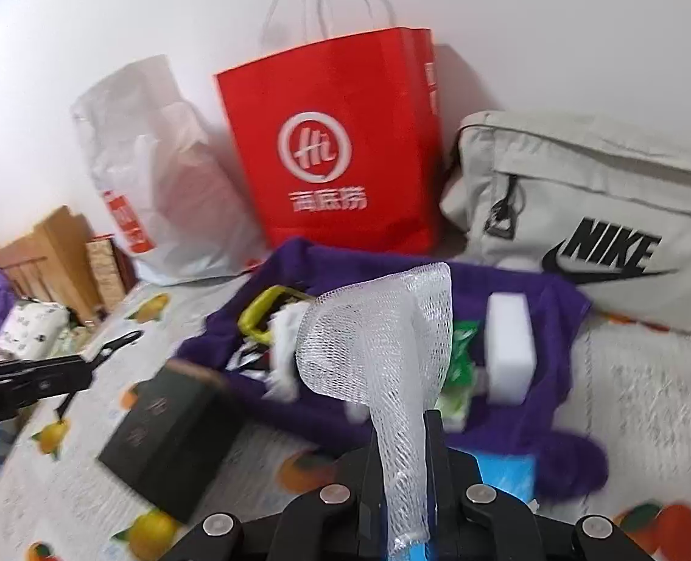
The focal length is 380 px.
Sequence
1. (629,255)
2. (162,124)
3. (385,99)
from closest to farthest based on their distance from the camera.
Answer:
(629,255) < (385,99) < (162,124)

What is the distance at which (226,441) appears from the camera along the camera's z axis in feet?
0.936

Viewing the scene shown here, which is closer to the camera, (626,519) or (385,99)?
(626,519)

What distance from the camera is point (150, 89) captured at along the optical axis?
1.211 feet

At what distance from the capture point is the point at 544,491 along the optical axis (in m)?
0.187

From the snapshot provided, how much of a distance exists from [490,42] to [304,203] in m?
0.302

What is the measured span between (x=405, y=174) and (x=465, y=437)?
0.871 ft

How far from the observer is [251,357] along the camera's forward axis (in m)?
0.353

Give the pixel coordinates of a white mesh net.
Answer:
[382,337]

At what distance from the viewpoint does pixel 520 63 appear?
36.1 centimetres

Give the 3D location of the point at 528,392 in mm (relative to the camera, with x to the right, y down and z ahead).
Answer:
(135, 82, 246)

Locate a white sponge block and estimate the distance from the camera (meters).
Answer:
(513, 350), 0.245 meters

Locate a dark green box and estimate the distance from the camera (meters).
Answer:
(168,434), 0.242 meters

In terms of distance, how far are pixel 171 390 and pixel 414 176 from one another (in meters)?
0.309

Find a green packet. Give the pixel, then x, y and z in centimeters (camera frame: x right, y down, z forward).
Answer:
(461,361), at (8.6, 6.0, 26.5)

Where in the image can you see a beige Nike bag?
(607, 215)

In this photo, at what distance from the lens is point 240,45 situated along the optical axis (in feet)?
1.523

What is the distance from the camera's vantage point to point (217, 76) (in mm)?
386

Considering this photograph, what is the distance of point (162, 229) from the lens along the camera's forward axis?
0.445 metres

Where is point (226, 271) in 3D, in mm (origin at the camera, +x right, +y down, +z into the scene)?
(-167, -15, 508)

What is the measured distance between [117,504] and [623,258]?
529 mm

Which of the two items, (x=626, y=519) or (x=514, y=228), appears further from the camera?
(x=514, y=228)
